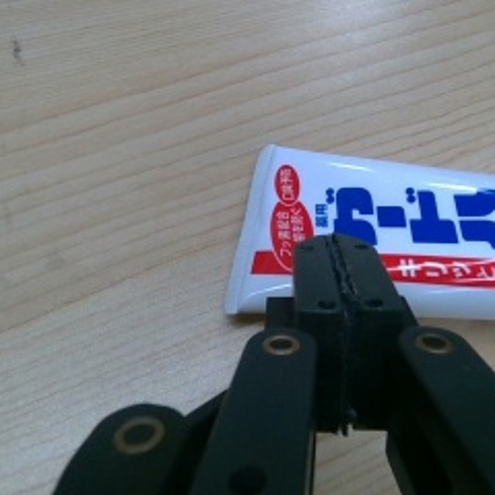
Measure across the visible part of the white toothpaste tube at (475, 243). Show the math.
True span ≈ 4.3 cm
Edges: (472, 318), (479, 174)
Span in pixels = √((479 - 472)² + (318 - 174)²) = 144 px
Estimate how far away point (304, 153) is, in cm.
15.1
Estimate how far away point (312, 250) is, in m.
0.097
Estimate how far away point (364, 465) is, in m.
0.118
